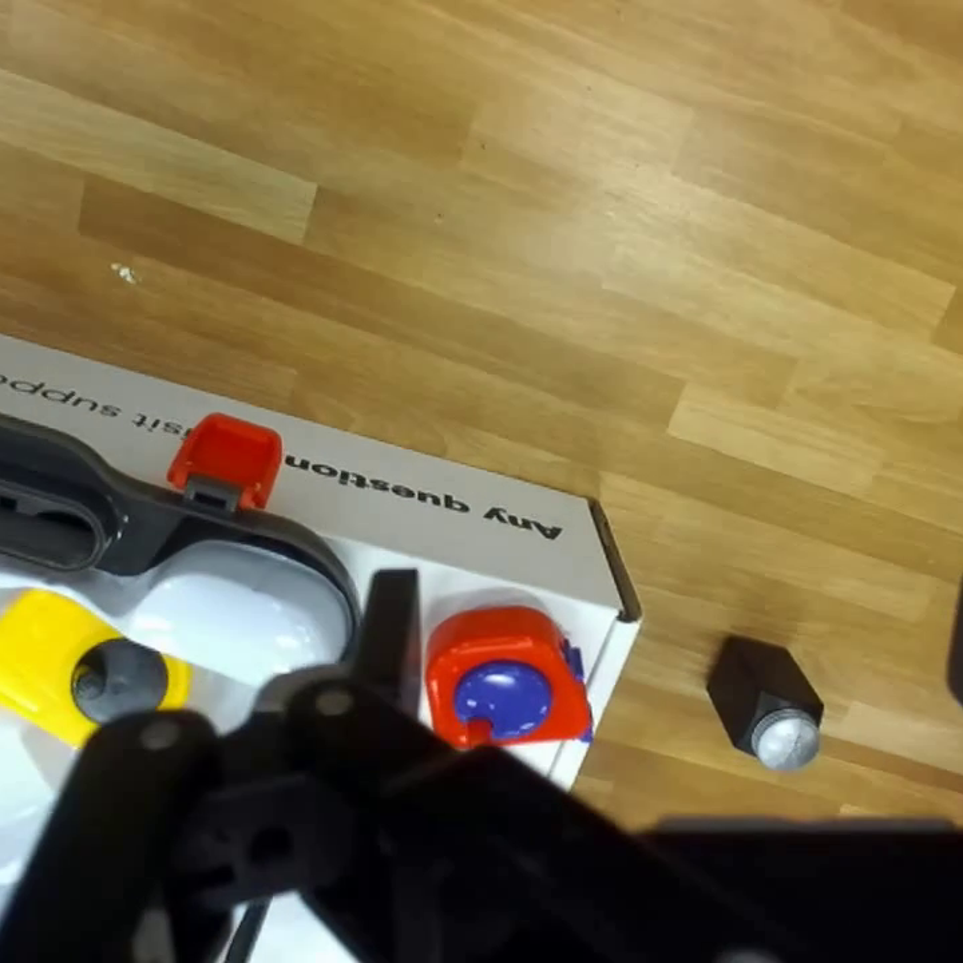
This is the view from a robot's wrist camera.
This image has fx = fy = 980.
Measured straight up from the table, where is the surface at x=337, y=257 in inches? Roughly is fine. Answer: The surface at x=337, y=257 is 0 in above the table.
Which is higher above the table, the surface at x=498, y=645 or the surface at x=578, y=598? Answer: The one that's higher is the surface at x=498, y=645.
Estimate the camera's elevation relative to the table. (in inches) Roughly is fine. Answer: The camera is 17 in above the table.
